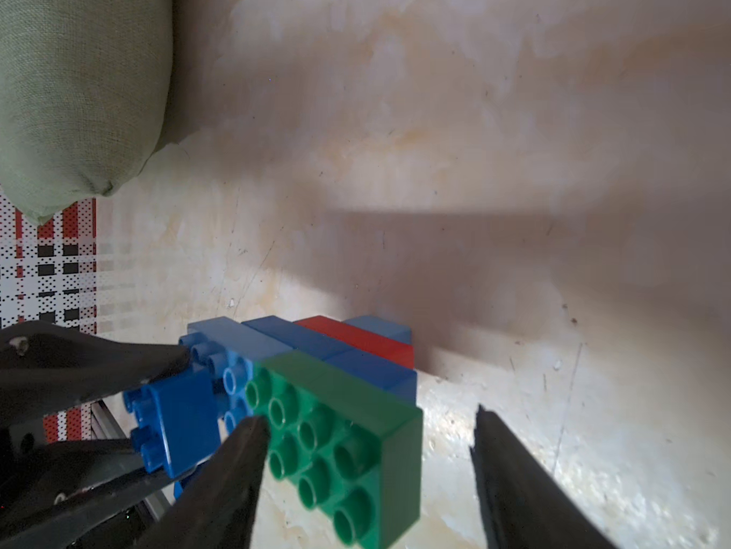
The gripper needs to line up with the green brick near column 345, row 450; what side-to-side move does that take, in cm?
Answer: 0.5 cm left or so.
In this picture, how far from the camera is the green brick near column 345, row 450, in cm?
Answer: Estimated at 8.9 cm.
